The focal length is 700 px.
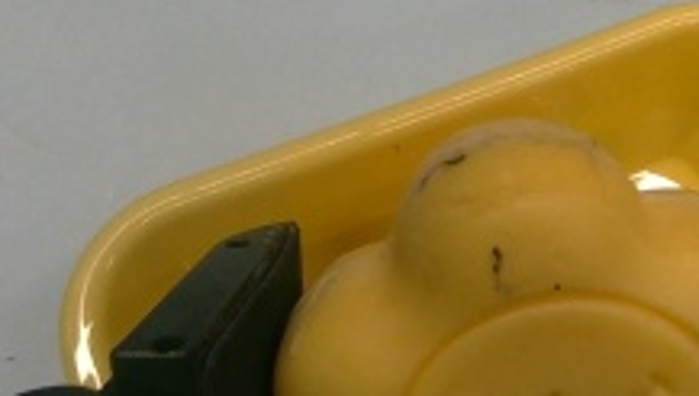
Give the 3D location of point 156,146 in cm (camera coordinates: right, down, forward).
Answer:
(-4.1, -1.1, 16.2)

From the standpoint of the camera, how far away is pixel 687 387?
6.2 centimetres

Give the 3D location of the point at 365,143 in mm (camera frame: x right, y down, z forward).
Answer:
(3, -9, 112)

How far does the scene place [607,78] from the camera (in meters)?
0.118

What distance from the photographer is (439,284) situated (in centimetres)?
6.7

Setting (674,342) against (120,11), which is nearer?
(674,342)

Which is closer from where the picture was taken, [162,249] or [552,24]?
[162,249]

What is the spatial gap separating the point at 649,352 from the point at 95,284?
0.079 metres

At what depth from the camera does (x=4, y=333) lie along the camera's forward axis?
0.146 m

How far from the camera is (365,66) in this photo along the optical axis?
0.540 feet

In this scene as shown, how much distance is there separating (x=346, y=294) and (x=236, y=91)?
0.330 feet

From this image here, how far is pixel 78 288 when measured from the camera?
108 millimetres

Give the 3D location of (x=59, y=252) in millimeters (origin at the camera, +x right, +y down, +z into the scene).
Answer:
(-58, 11, 152)

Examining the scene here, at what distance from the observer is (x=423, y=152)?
115 millimetres

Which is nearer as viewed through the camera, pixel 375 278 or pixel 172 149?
pixel 375 278

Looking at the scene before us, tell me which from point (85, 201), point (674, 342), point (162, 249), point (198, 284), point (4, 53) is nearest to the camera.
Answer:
point (674, 342)

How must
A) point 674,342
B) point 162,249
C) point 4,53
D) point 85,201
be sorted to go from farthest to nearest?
point 4,53 → point 85,201 → point 162,249 → point 674,342

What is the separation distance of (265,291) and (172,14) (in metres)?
0.115

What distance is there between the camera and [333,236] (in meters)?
0.123

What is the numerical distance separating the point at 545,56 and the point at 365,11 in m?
0.067

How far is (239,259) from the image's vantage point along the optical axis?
88mm

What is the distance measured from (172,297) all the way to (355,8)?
0.361 ft
